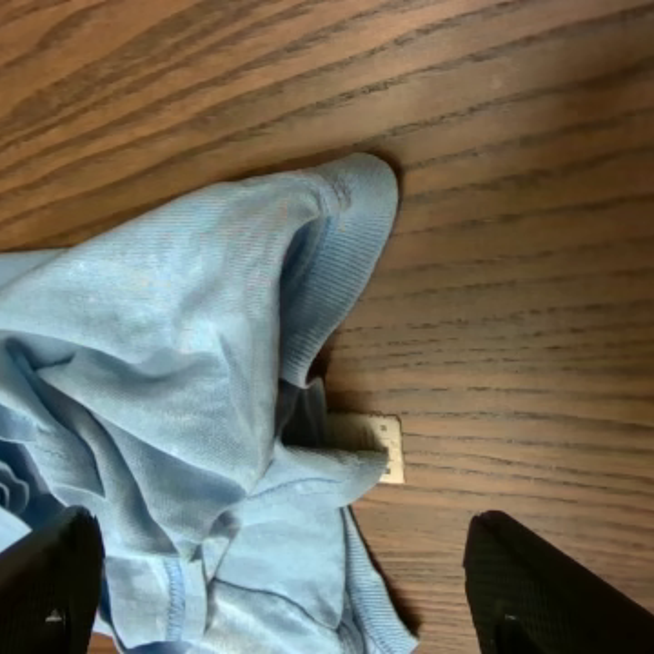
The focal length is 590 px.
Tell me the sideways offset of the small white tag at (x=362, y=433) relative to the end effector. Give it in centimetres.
right: 2.6 cm

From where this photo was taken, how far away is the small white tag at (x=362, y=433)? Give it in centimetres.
19.4 cm

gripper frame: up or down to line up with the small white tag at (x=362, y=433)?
down

